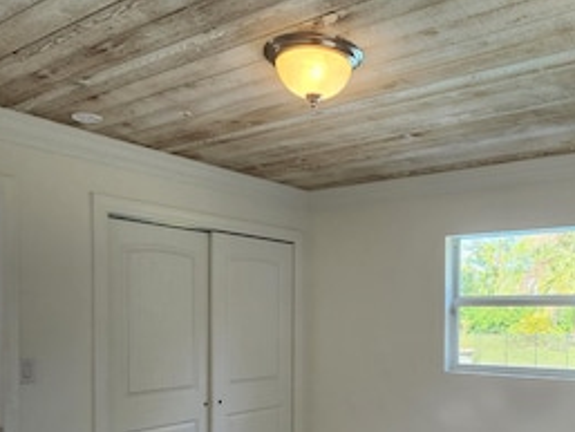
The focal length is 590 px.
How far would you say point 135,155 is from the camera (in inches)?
141

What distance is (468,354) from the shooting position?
3.54 metres

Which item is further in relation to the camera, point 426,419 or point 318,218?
point 318,218

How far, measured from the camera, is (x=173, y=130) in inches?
129

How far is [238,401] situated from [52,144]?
1858mm

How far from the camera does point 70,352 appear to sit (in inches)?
126

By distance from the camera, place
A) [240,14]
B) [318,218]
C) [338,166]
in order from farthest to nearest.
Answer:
[318,218] → [338,166] → [240,14]

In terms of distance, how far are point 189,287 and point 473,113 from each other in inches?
79.7

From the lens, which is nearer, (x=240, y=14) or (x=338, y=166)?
(x=240, y=14)

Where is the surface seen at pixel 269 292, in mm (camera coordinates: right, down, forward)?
(-98, 558, 4234)

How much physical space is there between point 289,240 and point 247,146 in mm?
1124

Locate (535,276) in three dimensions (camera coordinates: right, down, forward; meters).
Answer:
(1.48, 0.35, 3.31)

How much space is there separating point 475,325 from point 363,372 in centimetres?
91

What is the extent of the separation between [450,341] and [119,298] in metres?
1.97

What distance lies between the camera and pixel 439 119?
2.79 metres

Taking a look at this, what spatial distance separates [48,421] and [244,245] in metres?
1.62

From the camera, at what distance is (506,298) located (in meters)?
3.42

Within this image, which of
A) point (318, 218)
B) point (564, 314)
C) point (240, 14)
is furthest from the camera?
point (318, 218)

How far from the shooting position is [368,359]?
4017 millimetres

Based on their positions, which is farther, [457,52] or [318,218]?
[318,218]

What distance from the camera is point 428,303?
3.73 meters

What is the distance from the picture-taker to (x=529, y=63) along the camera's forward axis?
216cm

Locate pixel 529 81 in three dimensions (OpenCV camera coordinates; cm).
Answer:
(95, -51, 230)
